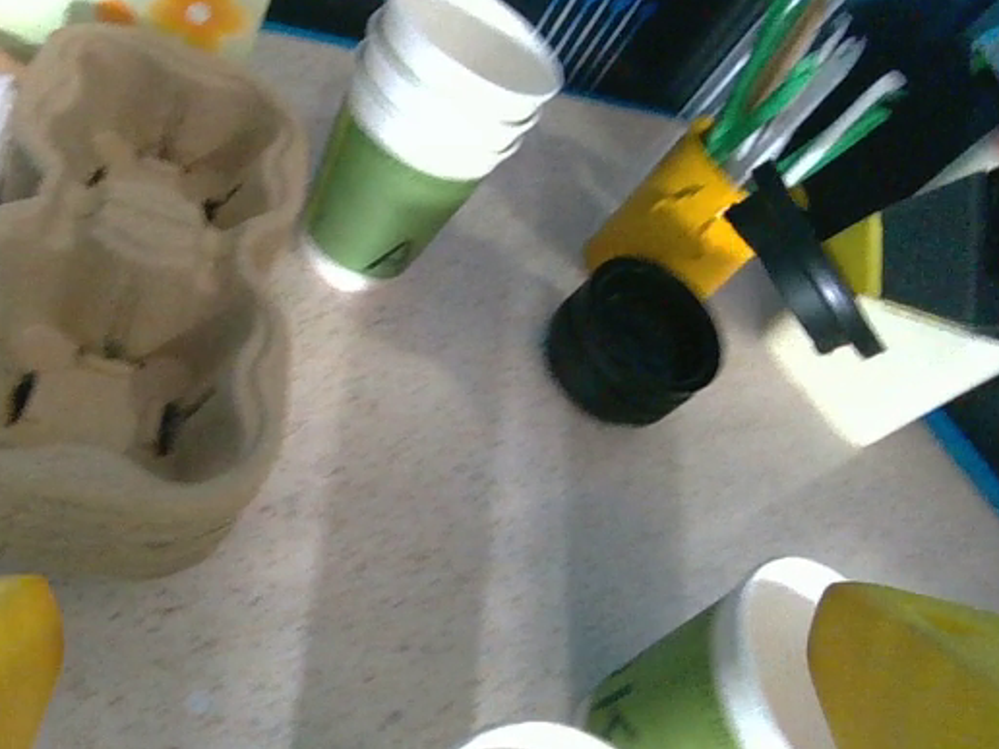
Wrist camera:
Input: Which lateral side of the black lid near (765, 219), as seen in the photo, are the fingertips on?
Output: Left
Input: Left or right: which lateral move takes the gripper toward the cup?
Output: Right
